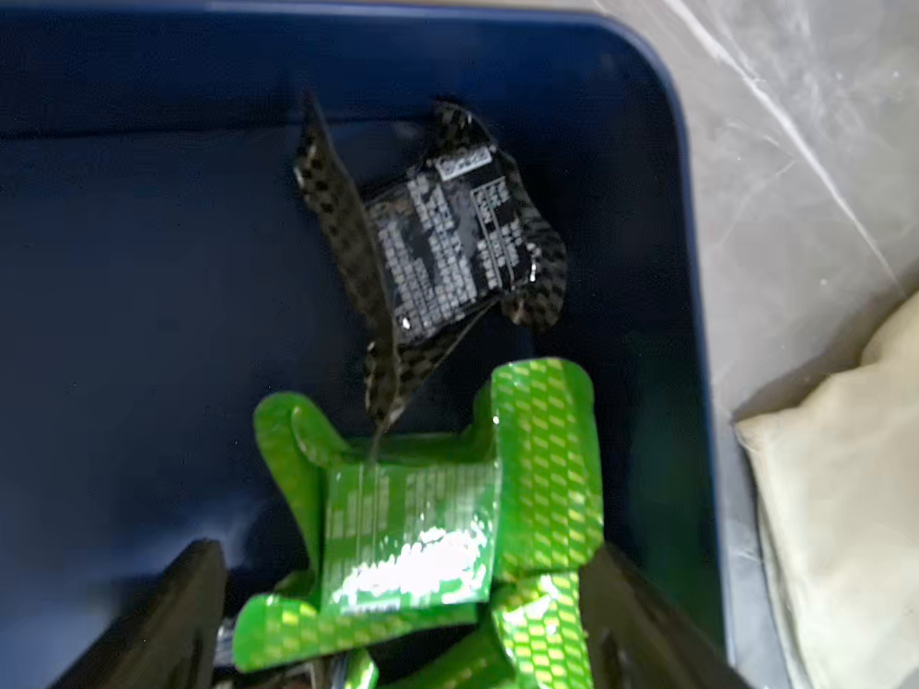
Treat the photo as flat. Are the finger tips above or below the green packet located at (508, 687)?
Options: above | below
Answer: above
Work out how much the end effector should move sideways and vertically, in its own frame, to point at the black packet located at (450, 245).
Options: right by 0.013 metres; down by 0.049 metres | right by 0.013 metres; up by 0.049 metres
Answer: right by 0.013 metres; up by 0.049 metres
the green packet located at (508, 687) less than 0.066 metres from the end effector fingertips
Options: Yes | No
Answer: Yes
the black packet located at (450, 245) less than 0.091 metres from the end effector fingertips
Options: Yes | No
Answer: Yes
